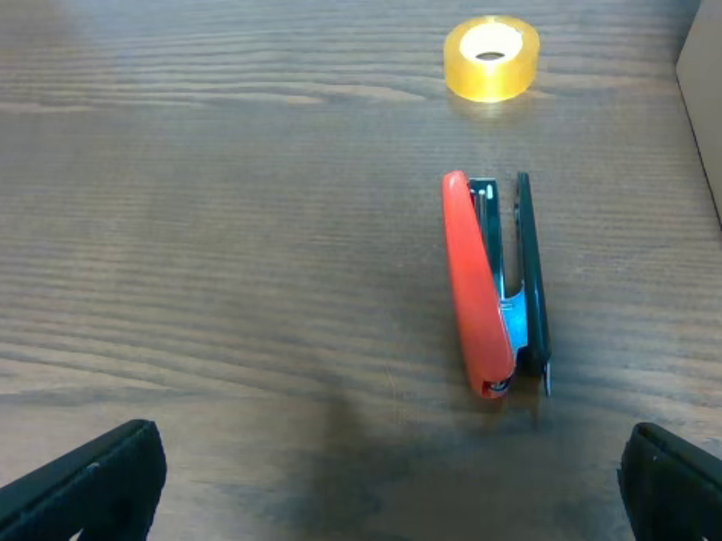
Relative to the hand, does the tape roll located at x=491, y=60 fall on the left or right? right
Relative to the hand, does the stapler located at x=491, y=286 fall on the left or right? right
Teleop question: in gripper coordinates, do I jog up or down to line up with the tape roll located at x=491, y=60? up
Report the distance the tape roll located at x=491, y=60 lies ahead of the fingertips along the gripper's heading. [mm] 232 millimeters
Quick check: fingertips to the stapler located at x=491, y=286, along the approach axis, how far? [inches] 3.8 inches
